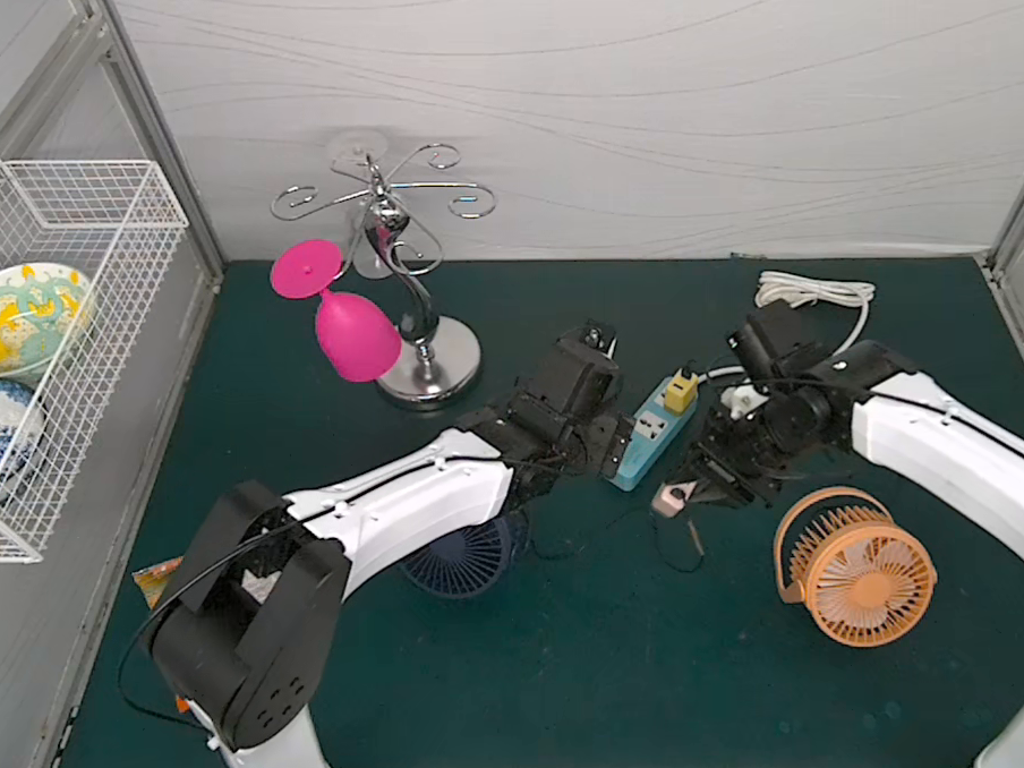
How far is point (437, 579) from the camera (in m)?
0.86
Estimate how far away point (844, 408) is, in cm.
60.9
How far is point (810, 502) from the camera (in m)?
0.89
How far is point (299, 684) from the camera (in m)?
0.49
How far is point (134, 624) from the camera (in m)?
0.89
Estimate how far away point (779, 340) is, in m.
0.70
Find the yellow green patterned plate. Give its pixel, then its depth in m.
(8, 323), 0.715 m
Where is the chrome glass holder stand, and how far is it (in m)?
(438, 358), 1.119 m
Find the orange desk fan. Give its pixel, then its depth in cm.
(863, 577), 82.3 cm
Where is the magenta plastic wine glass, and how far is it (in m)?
(357, 339), 0.927 m
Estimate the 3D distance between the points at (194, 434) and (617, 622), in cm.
62.2
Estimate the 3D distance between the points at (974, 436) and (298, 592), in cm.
44.0
